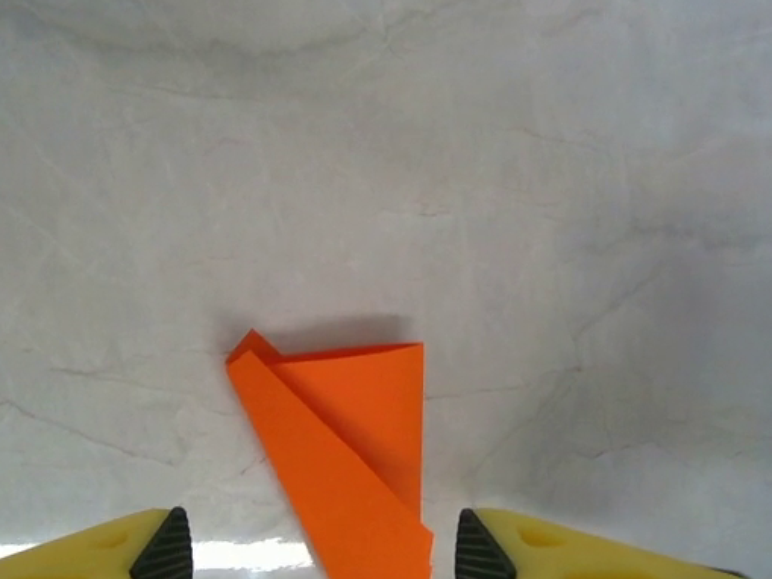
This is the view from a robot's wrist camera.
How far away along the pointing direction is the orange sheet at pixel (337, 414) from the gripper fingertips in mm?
121 mm.
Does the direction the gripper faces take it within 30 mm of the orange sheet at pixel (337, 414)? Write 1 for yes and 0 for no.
0
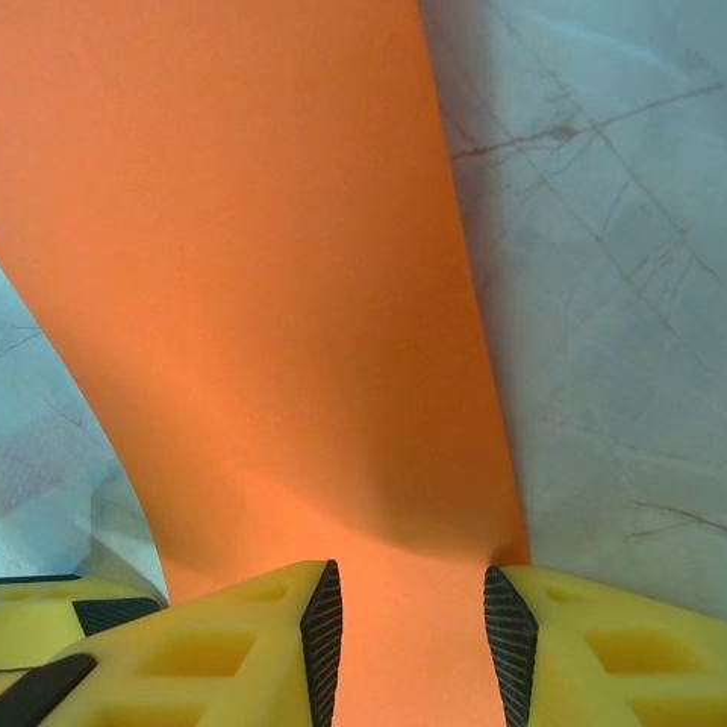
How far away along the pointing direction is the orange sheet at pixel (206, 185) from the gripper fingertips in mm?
22 mm.
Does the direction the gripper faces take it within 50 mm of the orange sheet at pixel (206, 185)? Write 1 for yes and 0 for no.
0
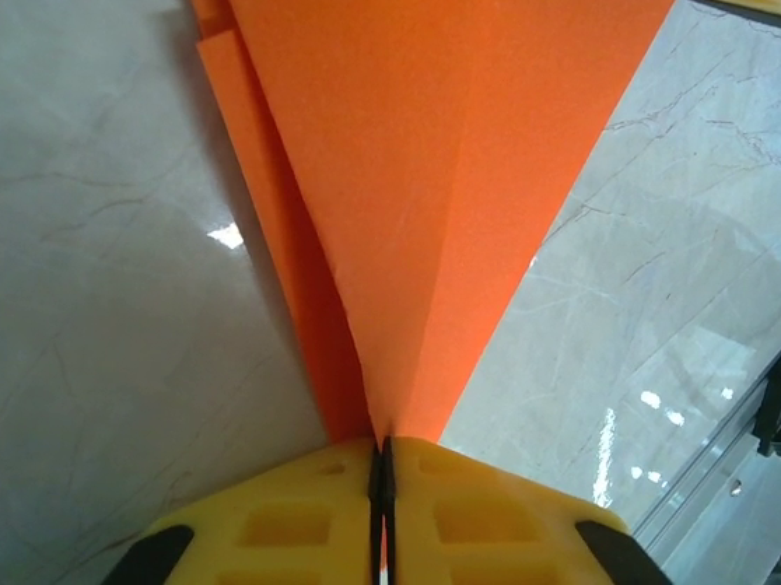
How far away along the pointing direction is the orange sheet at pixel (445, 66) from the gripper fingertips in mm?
7 mm.
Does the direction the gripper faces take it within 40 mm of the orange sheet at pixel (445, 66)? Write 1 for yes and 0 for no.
0
